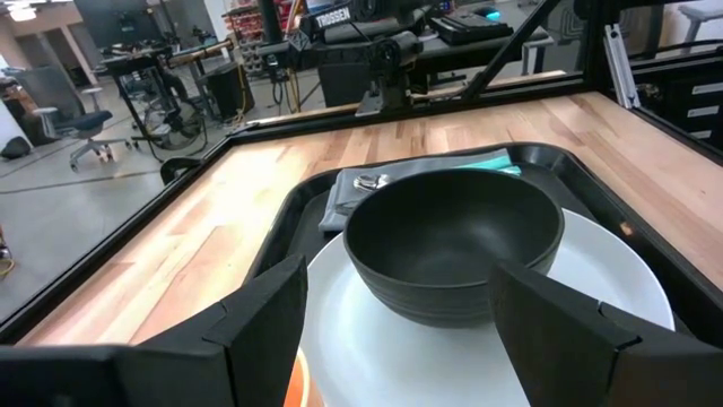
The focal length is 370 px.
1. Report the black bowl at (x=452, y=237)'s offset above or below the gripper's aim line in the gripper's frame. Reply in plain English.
You'd move 3.4 inches down.
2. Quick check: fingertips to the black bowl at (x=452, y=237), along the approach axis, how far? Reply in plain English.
Still 8.2 inches.
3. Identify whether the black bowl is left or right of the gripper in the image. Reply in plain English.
Right for the black bowl.
